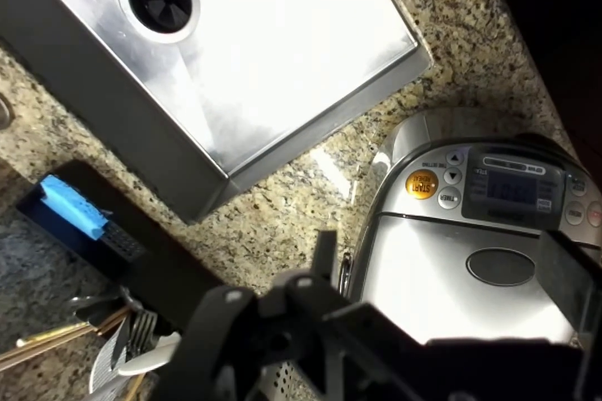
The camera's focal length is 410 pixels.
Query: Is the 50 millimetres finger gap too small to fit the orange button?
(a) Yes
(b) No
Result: b
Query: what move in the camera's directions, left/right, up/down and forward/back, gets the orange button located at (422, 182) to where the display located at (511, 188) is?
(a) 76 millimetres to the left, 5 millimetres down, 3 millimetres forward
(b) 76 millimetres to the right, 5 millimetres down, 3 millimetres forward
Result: b
